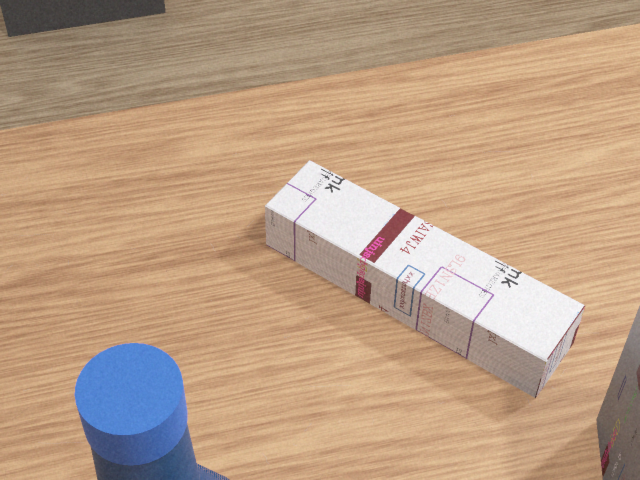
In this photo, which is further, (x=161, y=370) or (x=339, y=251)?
(x=339, y=251)

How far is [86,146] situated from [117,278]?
0.386 ft

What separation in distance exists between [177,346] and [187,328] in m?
0.014

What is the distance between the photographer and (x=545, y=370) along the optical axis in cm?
65.5

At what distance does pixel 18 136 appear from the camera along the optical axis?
31.56 inches

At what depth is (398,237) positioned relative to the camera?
0.697 m

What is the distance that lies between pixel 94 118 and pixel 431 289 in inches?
11.26

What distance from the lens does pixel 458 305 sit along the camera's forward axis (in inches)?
26.22

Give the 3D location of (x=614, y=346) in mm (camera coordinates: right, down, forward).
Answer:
(176, 64, 697)

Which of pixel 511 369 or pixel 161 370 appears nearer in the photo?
pixel 161 370

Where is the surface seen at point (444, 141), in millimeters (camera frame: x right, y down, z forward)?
(86, -68, 803)

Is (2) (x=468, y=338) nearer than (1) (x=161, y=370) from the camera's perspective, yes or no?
No

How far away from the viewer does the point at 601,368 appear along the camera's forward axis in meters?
0.687

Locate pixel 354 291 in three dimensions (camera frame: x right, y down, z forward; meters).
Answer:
(0.021, 0.032, 0.715)

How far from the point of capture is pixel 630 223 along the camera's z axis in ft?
2.487

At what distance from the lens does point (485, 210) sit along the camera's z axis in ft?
2.506

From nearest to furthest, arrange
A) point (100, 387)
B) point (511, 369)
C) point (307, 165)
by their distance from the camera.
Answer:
point (100, 387)
point (511, 369)
point (307, 165)

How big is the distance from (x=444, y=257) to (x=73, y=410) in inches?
9.15

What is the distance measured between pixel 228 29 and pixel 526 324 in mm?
1732

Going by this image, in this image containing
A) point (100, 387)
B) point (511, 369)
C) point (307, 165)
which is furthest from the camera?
point (307, 165)

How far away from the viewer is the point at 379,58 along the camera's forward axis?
88.65 inches

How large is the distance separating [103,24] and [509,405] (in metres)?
1.799

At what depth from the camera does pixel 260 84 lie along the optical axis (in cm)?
220.3
